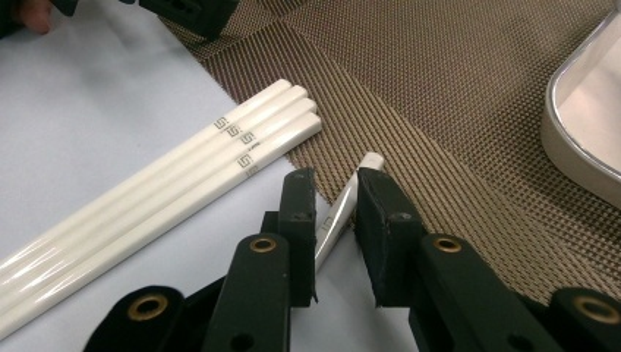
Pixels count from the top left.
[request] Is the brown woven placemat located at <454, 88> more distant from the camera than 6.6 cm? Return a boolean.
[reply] true
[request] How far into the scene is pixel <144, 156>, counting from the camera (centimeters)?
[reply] approx. 13.3 cm
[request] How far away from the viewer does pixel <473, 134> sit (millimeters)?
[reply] approx. 128 mm
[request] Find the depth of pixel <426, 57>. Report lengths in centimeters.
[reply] approx. 15.1 cm
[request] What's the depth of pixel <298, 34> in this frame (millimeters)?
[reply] approx. 164 mm
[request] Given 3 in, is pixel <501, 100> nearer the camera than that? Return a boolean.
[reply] false
